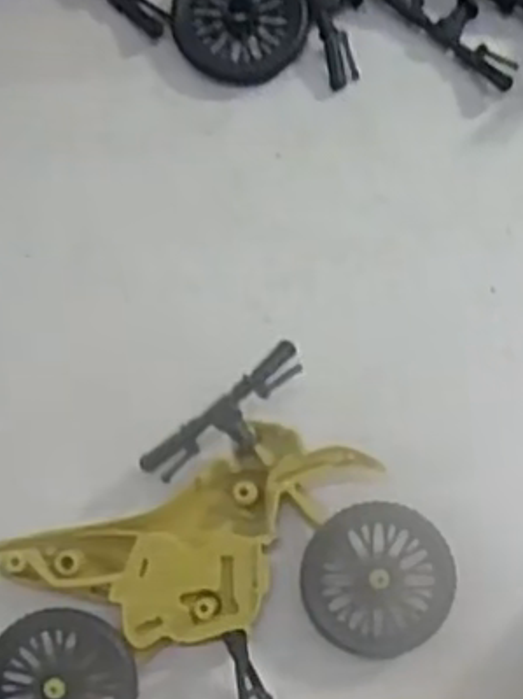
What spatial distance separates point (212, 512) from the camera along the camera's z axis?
0.277 metres

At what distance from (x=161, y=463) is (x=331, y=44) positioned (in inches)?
4.98

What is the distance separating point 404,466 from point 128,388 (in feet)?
0.251

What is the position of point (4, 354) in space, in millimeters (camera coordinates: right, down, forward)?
(-68, 2, 300)

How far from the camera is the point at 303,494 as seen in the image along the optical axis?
27.3cm

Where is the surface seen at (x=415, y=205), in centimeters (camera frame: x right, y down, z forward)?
(4.3, -3.9, 30.1)

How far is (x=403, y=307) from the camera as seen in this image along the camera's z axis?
0.294 metres

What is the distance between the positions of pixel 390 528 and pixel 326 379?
0.046 m

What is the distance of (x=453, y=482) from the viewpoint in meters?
0.282

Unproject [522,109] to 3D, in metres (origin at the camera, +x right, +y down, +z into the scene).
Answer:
(0.073, -0.067, 0.306)

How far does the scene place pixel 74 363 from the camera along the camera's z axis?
0.297 meters

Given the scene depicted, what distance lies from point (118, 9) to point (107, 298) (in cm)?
8.3

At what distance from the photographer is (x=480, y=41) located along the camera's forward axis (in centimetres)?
31.0

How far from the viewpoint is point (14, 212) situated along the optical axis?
310mm

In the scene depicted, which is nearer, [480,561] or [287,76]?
[480,561]

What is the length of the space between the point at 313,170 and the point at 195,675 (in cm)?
14.0

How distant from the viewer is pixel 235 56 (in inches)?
12.37

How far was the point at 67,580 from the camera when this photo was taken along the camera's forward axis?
27.3 cm

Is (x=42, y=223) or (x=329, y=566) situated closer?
(x=329, y=566)

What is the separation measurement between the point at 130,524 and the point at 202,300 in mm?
64
